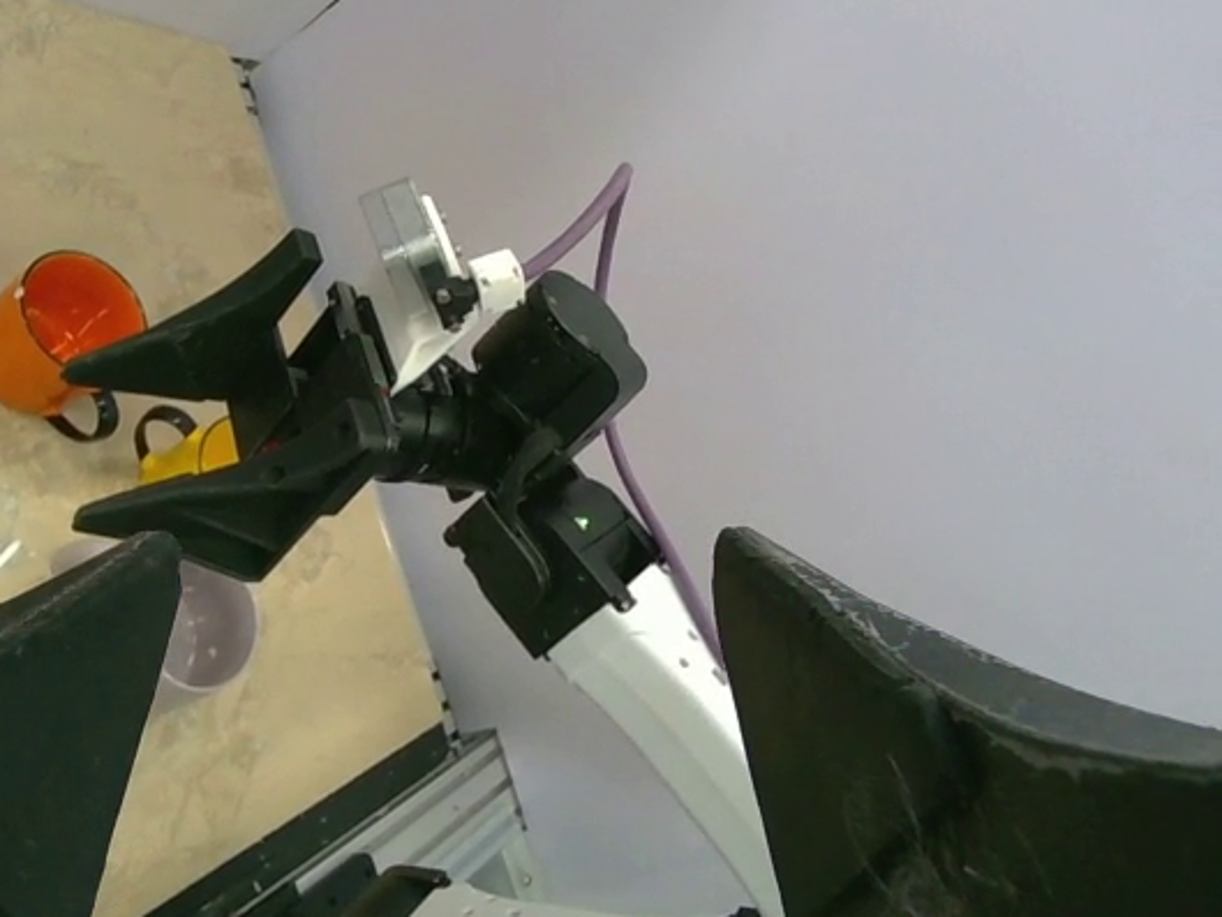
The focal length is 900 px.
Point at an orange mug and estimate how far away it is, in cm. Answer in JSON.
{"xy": [70, 303], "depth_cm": 61.6}
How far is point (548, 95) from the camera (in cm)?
78.7
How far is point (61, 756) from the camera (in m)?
0.107
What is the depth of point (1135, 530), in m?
0.573
